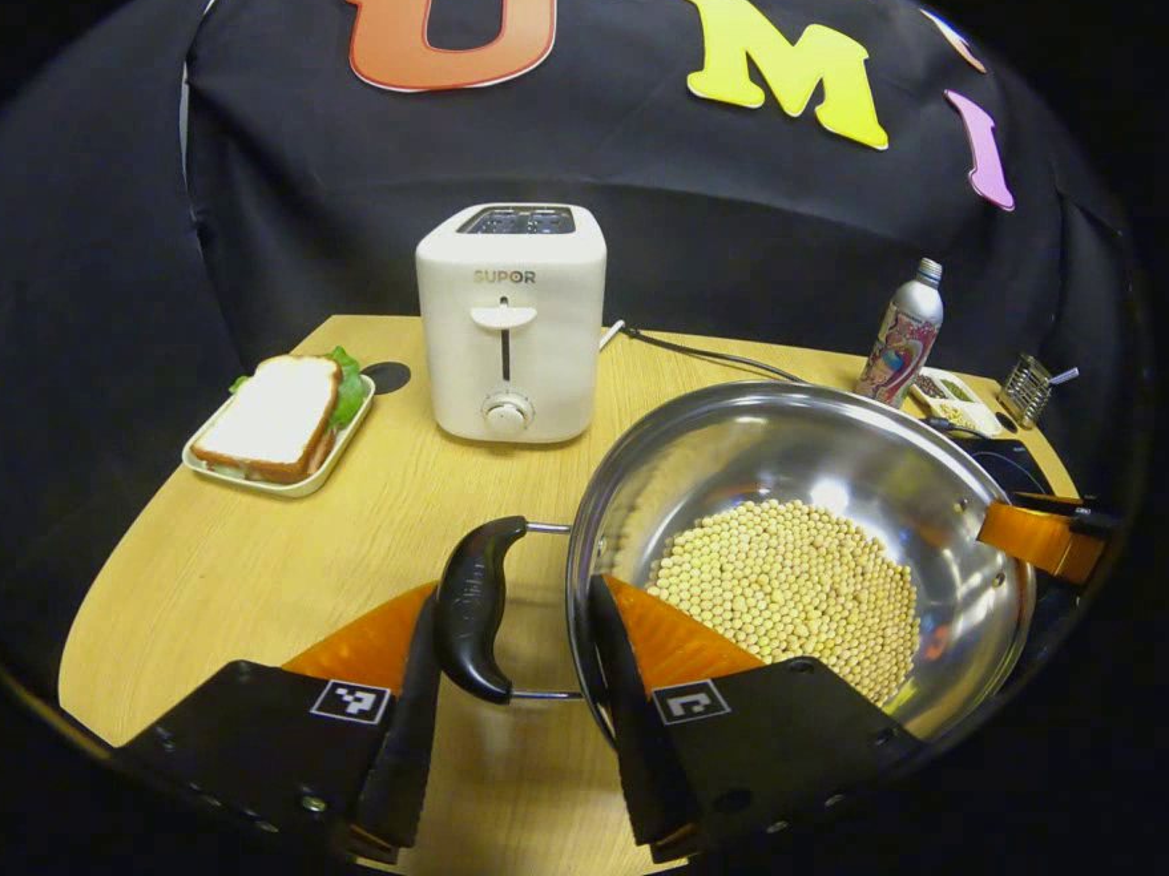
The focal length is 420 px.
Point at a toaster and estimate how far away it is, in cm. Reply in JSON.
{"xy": [511, 259], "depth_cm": 22.4}
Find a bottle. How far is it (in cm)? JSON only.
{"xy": [889, 375], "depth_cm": 33.1}
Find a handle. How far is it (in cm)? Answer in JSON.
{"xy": [475, 585], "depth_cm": 12.5}
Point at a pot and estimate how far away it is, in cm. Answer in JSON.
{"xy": [741, 441], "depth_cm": 22.7}
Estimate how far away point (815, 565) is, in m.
0.191
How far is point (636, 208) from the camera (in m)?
0.489
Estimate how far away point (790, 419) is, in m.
0.222
